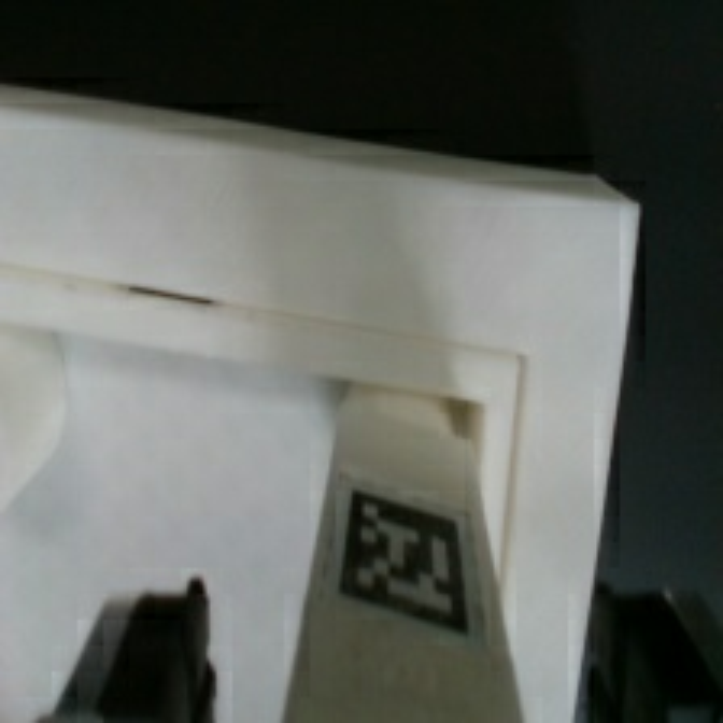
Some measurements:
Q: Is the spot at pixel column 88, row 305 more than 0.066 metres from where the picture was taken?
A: yes
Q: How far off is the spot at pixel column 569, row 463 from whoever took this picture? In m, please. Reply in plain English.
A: It's about 0.118 metres away.
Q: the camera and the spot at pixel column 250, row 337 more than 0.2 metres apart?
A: no
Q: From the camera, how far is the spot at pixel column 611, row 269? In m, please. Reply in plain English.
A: I'd estimate 0.111 metres.
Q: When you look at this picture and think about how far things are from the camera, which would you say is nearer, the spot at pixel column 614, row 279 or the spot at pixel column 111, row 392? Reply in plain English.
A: The spot at pixel column 614, row 279 is closest.
